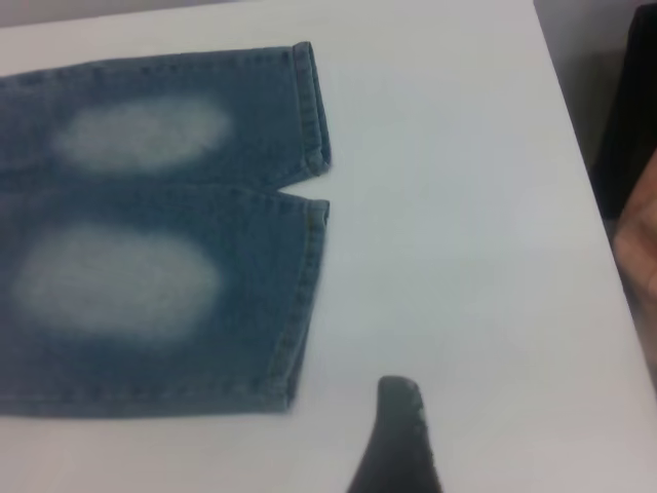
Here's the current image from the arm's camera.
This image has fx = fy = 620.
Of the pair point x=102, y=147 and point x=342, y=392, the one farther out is point x=102, y=147.
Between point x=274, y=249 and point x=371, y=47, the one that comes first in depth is point x=274, y=249.
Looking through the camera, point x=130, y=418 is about 454 mm away.
